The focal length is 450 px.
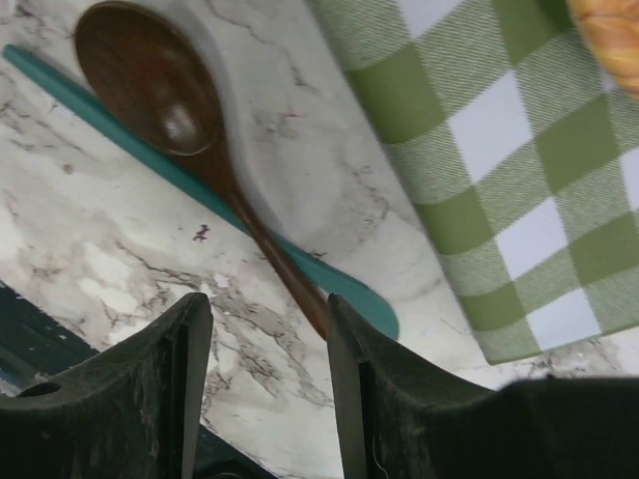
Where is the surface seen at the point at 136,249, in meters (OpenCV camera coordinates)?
(-0.075, 0.004, 0.178)

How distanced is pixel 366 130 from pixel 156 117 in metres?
0.067

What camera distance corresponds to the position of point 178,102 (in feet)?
0.414

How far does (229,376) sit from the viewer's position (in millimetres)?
235

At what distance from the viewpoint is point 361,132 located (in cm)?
15.2

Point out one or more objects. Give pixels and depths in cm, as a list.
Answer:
- brown wooden spoon (151,82): 12.1 cm
- teal knife (120,134): 14.1 cm

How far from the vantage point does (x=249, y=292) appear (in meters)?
0.196

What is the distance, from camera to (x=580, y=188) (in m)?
0.161

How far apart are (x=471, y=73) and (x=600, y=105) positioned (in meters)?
0.049

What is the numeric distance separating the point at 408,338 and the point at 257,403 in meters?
0.096

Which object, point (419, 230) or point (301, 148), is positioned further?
point (419, 230)

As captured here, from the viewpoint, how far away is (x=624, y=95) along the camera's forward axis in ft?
0.476

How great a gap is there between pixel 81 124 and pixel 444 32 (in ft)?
0.379

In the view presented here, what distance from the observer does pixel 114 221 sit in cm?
17.0

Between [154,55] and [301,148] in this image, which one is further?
[301,148]

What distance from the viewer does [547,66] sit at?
13.5 centimetres

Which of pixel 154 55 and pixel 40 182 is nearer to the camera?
pixel 154 55

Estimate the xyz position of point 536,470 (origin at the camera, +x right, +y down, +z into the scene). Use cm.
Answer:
(1.6, 1.7, 3.4)
